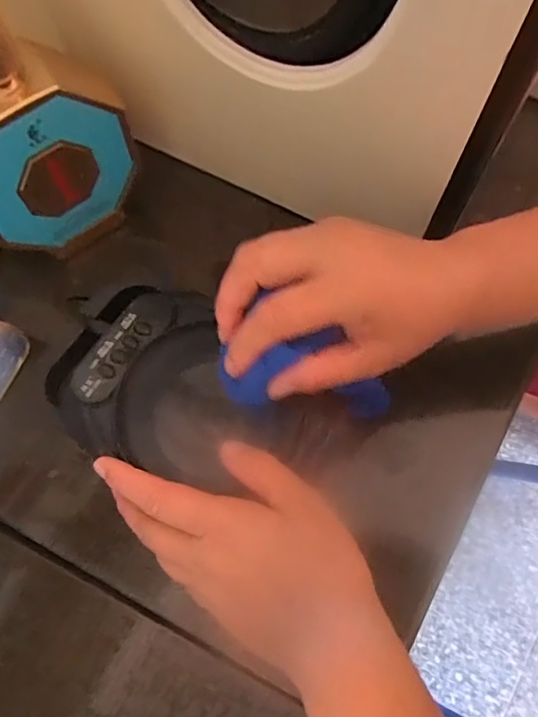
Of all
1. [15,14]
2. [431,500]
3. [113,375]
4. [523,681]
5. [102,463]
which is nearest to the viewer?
[102,463]

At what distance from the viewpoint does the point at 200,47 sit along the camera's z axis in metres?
0.369

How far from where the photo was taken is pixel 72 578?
1.165 ft

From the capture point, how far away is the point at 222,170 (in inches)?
18.60

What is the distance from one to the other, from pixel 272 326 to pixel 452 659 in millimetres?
641

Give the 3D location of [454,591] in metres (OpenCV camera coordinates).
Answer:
(0.267, 0.338, 0.702)

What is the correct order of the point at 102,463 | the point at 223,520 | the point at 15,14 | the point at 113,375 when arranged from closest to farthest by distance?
the point at 223,520 → the point at 102,463 → the point at 113,375 → the point at 15,14

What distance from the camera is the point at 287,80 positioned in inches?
14.16

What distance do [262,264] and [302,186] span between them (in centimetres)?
18.7

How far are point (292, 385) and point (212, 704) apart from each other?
23.7 cm

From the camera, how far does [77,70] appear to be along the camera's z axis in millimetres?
369

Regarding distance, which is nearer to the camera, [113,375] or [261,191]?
[113,375]

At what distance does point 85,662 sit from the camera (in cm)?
34.1

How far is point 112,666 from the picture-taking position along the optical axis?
34.0 centimetres

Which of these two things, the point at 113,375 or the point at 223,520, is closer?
the point at 223,520

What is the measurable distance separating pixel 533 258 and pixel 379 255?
0.092 m

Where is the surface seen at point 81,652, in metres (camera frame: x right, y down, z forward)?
(-0.137, 0.214, 0.344)

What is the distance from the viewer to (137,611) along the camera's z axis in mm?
349

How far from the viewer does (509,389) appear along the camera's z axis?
1.665ft

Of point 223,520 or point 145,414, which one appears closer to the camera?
point 223,520

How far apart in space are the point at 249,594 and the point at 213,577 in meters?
0.024

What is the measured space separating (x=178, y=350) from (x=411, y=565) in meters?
0.346

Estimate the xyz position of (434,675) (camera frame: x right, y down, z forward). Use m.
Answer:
(0.228, 0.437, 0.654)
